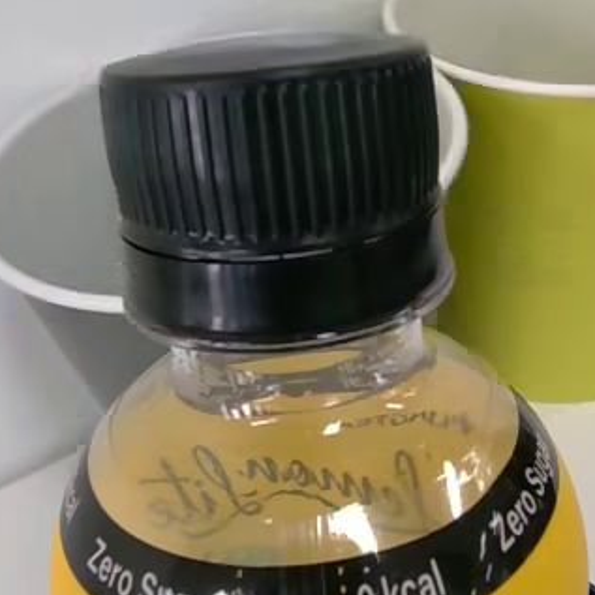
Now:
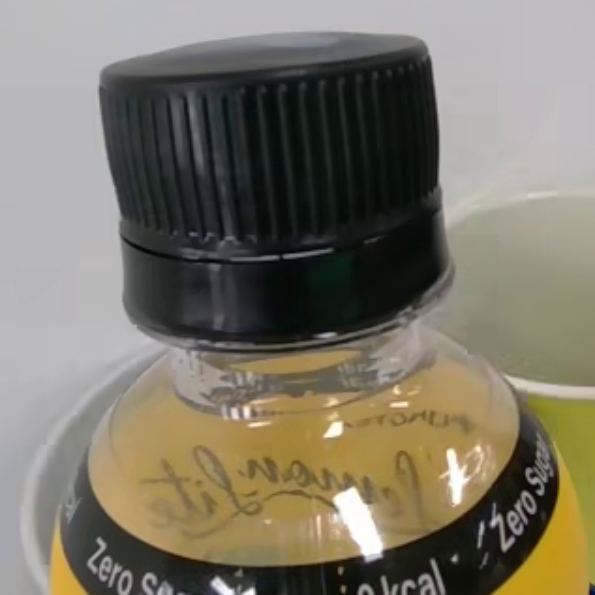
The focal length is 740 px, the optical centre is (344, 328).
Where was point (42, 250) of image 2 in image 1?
out of view
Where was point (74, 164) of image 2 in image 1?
out of view
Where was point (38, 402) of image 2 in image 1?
out of view
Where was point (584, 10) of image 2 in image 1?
out of view
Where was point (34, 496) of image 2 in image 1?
out of view
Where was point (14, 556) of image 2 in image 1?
out of view
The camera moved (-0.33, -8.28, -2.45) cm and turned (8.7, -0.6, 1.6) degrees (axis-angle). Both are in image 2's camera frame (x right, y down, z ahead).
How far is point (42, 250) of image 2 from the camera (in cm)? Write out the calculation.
Same point in image 1: out of view, so can't triangulate
Estimated depth ≈ 35.8 cm
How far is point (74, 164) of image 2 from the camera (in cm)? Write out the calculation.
Same point in image 1: out of view, so can't triangulate
Estimated depth ≈ 34.9 cm
